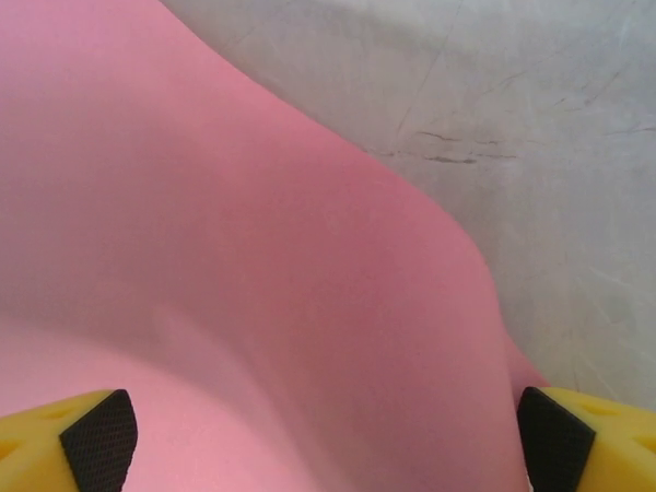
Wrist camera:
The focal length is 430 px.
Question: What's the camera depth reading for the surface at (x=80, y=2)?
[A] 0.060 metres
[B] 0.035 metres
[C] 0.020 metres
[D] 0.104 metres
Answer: D

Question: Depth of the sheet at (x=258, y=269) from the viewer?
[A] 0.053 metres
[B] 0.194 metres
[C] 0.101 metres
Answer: C

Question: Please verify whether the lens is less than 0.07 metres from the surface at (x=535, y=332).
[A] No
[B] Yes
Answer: A

